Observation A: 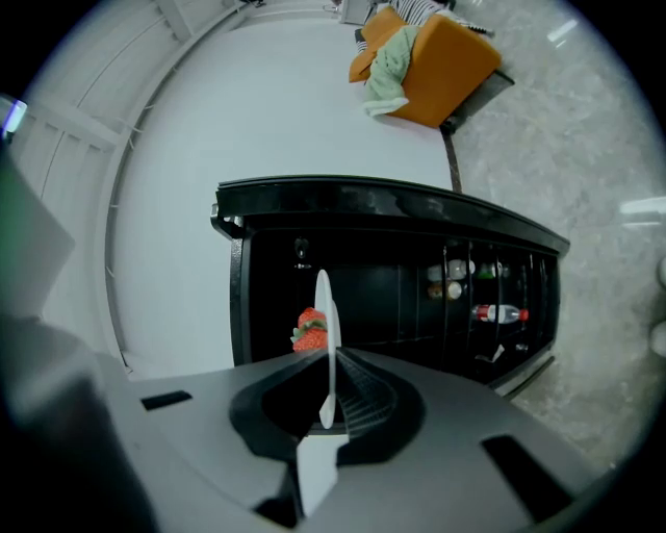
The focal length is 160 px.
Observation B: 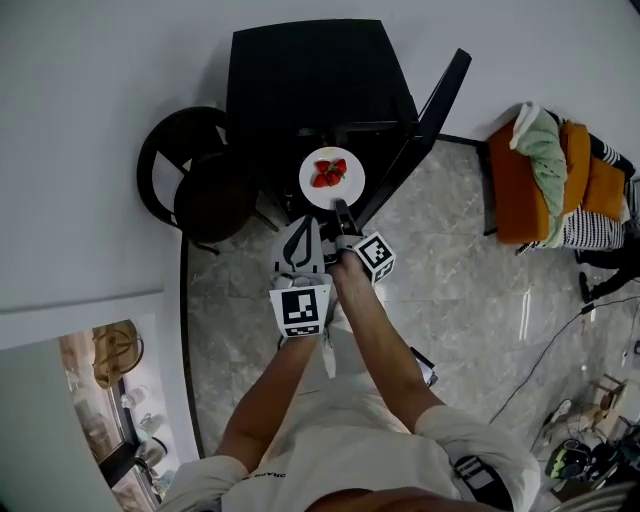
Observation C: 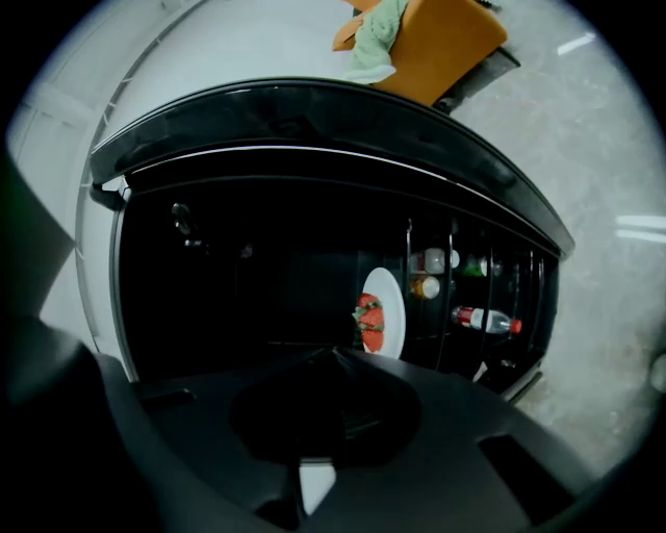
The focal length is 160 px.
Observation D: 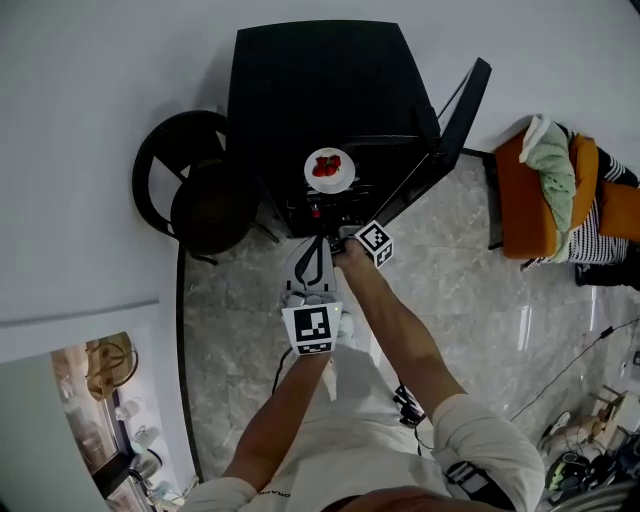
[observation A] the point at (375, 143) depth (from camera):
738mm
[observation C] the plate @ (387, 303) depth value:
205mm
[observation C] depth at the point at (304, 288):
400mm
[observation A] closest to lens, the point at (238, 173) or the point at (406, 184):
the point at (406, 184)
